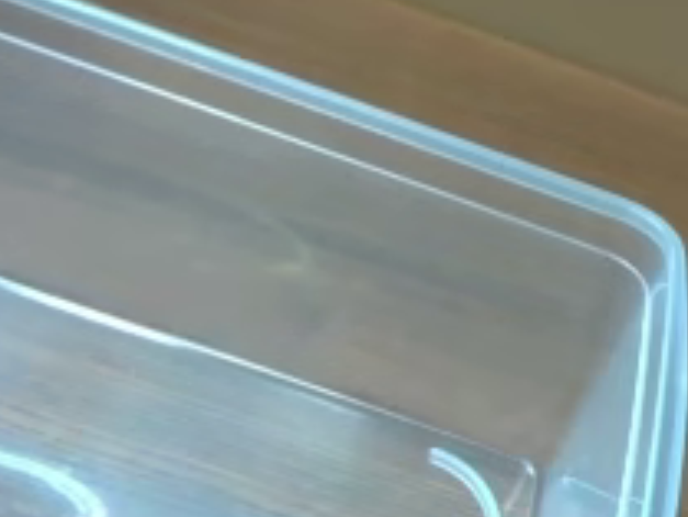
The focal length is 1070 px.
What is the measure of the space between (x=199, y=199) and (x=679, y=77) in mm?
348

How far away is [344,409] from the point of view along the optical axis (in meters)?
0.347

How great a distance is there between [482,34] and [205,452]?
0.347 meters

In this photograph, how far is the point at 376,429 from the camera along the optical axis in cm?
34.2

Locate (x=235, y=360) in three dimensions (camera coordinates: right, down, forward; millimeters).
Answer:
(-32, 32, 355)

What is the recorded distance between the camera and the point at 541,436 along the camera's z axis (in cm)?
33.9

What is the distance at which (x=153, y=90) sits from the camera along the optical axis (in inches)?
12.57

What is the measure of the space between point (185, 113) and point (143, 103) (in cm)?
1.3

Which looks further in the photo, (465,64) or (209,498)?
(465,64)

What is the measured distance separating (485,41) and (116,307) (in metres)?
0.304

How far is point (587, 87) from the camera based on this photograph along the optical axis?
0.572 meters

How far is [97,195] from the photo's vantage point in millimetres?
351

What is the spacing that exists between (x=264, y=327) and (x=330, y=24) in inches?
9.72

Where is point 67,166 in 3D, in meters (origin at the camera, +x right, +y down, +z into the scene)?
(-0.079, -0.027, 0.347)

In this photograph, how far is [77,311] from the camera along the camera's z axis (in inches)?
14.29

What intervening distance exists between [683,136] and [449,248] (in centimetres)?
28.8

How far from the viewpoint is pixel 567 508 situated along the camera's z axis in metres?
0.300

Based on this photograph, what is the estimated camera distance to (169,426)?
33.1 cm

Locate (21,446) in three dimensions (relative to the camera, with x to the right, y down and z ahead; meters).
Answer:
(-0.084, 0.051, 0.316)
